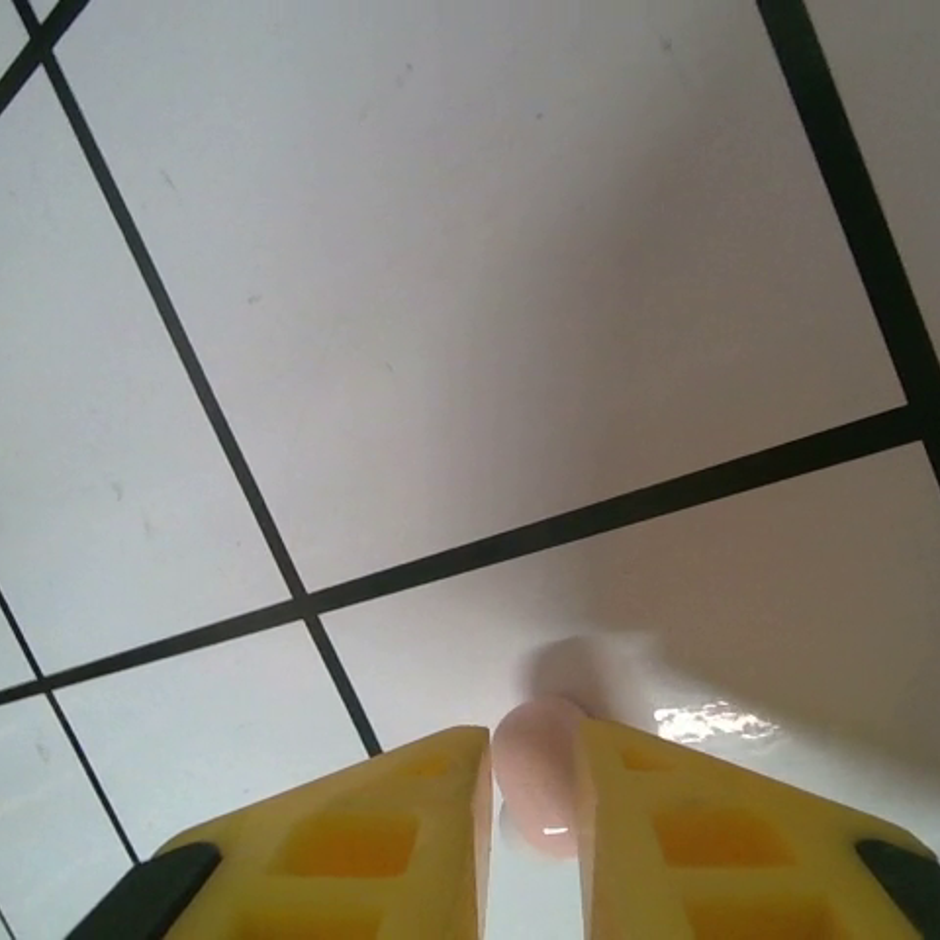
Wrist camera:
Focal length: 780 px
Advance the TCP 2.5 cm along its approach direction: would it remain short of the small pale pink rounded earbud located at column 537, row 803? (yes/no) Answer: no
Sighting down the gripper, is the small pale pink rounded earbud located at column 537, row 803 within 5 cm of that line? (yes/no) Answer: yes
